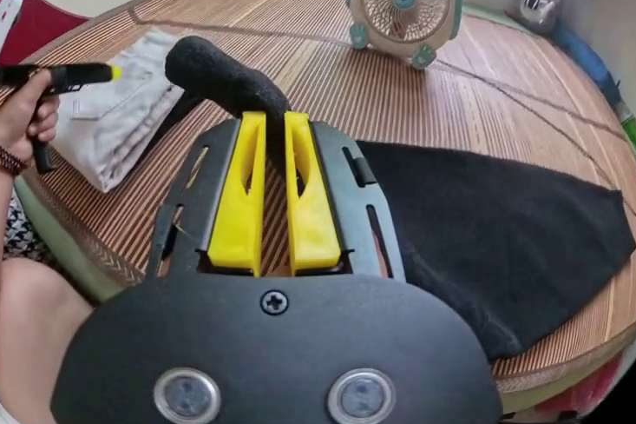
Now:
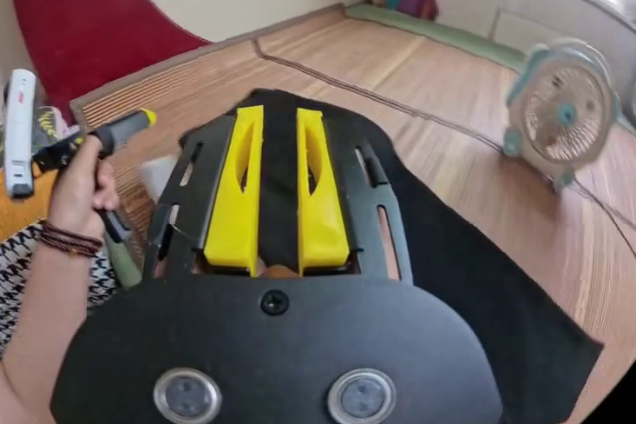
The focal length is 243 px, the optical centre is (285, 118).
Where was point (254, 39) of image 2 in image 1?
[130, 9]
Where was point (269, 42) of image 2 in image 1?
[145, 9]
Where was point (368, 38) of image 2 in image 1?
out of view
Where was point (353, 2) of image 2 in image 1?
out of view
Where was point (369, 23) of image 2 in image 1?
out of view
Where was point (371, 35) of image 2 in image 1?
out of view
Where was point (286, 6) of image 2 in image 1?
out of view
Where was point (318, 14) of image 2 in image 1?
out of view
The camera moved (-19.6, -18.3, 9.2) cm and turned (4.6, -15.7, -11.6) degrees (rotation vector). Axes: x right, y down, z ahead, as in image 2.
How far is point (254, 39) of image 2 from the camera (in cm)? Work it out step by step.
Match in image 1: (130, 9)
Lens distortion: too large to triangulate
Depth ≈ 103.4 cm
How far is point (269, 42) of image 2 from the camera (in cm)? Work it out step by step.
Match in image 1: (145, 9)
Lens distortion: too large to triangulate
Depth ≈ 106.8 cm
